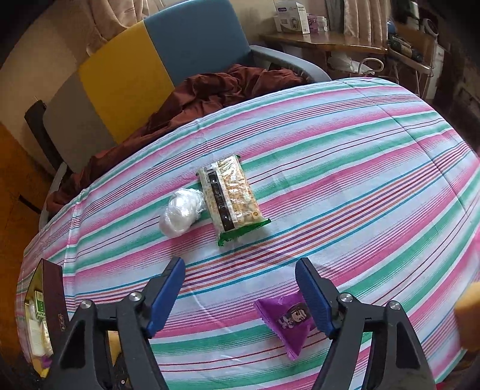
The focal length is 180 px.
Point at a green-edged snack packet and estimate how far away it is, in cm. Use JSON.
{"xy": [232, 205], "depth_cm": 18.0}
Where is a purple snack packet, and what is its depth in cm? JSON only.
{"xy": [287, 314], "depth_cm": 10.8}
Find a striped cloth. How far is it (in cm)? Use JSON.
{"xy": [365, 184], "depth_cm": 17.3}
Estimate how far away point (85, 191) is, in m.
0.320
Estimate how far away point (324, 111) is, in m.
0.246
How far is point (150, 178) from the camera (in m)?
0.264
